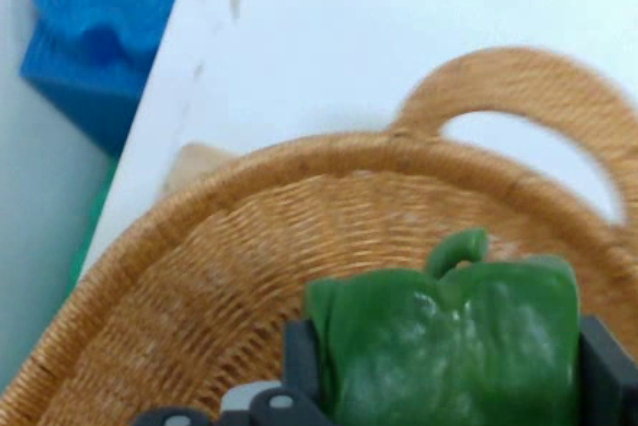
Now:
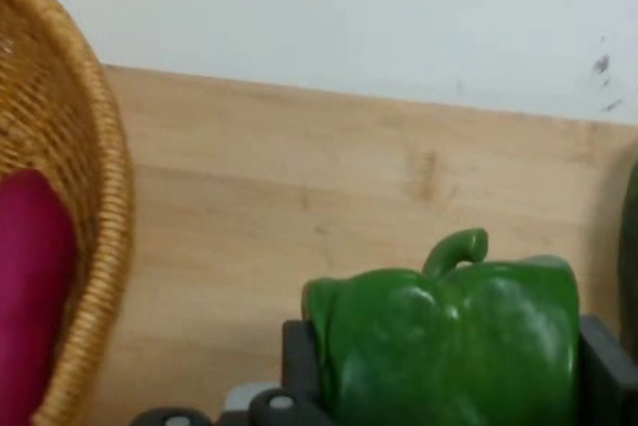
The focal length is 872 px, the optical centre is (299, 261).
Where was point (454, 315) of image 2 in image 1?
moved
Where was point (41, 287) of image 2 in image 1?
out of view
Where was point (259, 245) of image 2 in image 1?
out of view
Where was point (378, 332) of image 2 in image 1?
moved
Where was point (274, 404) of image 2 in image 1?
on the gripper
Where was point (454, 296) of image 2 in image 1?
moved
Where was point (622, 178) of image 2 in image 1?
out of view
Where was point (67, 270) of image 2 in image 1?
out of view
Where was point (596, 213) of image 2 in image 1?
out of view
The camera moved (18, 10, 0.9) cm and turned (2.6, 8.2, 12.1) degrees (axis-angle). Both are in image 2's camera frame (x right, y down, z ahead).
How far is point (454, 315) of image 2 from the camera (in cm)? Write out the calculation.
Same point in image 1: it moved, so can't triangulate
Estimated depth ≈ 17.7 cm
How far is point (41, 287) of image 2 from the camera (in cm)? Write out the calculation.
Same point in image 1: out of view, so can't triangulate
Estimated depth ≈ 32.6 cm
